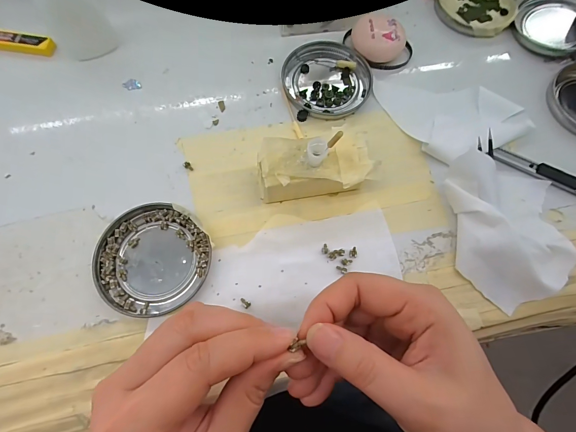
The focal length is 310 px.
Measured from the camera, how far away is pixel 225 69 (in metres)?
0.288

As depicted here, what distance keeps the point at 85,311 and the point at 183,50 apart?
0.235 meters

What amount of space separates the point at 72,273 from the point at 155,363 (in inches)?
5.43

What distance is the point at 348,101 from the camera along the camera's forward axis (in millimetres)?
279

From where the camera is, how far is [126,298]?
218 millimetres

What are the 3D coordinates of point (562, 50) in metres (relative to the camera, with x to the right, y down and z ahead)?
(0.265, -0.160, 0.302)

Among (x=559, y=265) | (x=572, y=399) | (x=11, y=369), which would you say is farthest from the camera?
(x=572, y=399)

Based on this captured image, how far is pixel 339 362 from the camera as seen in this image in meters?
0.141

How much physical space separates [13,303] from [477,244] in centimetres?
33.1

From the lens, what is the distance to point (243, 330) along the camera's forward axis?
5.55 inches

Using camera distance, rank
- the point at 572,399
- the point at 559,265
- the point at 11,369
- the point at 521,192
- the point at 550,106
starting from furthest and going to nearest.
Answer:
the point at 572,399 > the point at 550,106 > the point at 521,192 > the point at 559,265 > the point at 11,369

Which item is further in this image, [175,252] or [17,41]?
[17,41]

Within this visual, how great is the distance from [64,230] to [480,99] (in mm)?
364

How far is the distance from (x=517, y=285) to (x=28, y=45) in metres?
0.445

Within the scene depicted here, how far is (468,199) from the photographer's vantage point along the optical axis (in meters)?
0.233

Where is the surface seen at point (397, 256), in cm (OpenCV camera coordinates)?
(8.3, 3.1, 23.8)

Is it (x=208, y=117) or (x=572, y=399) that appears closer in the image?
(x=208, y=117)

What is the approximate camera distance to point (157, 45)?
0.947 feet

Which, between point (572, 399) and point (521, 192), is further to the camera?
point (572, 399)

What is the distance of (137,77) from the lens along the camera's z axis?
0.913 feet

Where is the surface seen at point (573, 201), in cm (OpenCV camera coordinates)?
(23.5, -1.2, 25.7)

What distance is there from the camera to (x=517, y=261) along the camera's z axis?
0.728ft

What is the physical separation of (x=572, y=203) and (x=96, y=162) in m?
0.394
